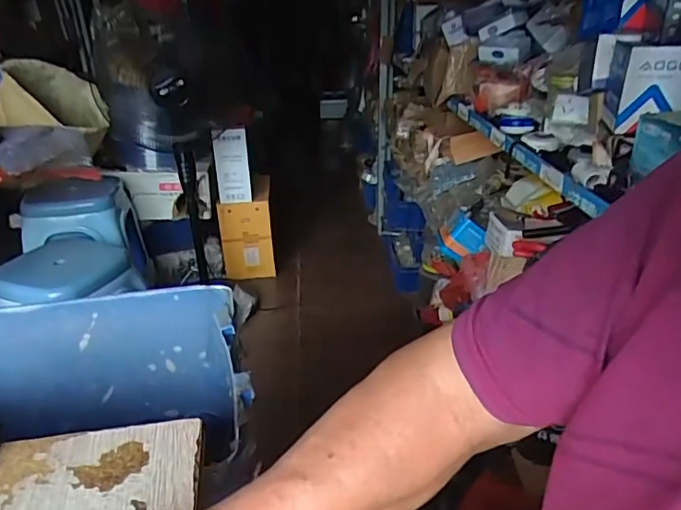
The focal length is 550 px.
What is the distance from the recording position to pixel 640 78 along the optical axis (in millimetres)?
678

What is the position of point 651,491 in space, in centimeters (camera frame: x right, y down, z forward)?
(12.6, 9.6, 22.0)

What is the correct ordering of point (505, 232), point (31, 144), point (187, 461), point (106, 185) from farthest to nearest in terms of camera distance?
point (106, 185)
point (31, 144)
point (505, 232)
point (187, 461)

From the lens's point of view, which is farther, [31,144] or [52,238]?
[52,238]

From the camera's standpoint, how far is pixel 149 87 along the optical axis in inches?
60.27

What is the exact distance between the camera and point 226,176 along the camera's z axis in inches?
82.77

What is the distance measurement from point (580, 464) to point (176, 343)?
674 mm

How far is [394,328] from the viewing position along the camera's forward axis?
209.3cm

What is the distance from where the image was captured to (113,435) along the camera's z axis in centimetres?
46.8

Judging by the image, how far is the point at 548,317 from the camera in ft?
0.951

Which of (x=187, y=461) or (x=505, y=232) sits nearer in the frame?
(x=187, y=461)

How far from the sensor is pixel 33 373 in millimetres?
815

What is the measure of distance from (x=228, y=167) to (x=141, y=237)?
0.426m

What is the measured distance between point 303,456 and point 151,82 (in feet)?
4.635

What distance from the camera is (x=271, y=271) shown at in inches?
93.37

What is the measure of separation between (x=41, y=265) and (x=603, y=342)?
1.516 metres

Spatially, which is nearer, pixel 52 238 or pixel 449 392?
pixel 449 392

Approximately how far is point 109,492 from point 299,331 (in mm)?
1466

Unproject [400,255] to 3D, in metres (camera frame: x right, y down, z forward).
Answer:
(0.256, 0.003, 2.337)

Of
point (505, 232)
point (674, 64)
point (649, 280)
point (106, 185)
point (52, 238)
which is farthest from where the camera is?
point (106, 185)

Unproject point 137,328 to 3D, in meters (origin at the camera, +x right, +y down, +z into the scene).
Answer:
(-0.306, 0.112, 0.810)

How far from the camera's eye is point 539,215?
1.020m

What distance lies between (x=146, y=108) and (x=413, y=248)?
112.9 cm
